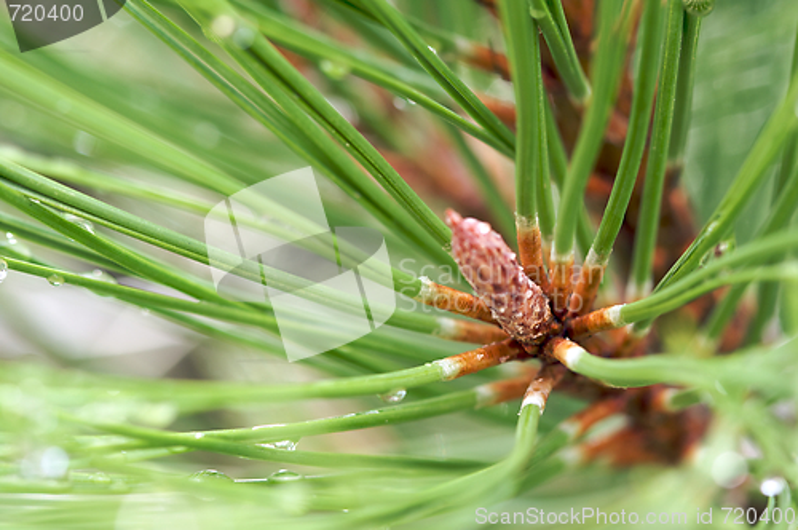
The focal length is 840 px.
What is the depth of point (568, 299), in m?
0.09
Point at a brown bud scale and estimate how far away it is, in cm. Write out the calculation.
Location: (500, 280)
Opposite edges: (450, 211), (541, 340)
Apparent size = sqrt((541 - 450)^2 + (340 - 211)^2) = 158 px
Real size ≈ 1.5 cm
Distance = focal length * real size / apparent size = 840 * 1.5 / 158 = 8.0 cm
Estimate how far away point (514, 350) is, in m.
0.09
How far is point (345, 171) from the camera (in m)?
0.08
